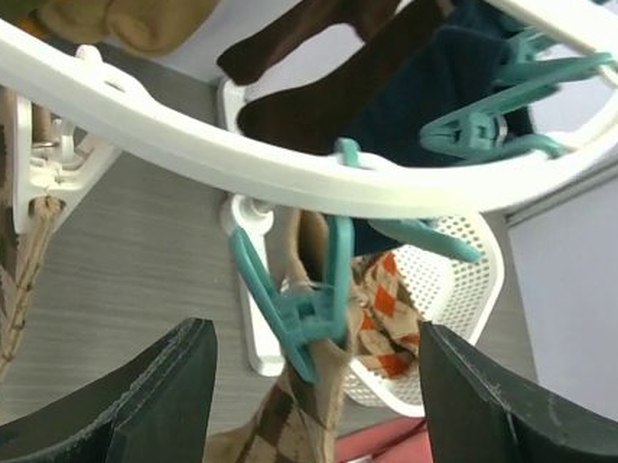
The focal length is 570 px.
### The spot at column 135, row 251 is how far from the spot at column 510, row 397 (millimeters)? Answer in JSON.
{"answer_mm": 531}

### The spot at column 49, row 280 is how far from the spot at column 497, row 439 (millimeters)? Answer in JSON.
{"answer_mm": 508}

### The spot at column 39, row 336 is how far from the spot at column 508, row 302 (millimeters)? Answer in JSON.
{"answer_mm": 717}

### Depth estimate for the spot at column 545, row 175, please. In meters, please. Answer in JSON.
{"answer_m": 0.138}

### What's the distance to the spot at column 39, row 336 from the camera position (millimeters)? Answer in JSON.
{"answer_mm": 492}

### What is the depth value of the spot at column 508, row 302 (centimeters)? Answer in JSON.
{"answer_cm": 93.0}

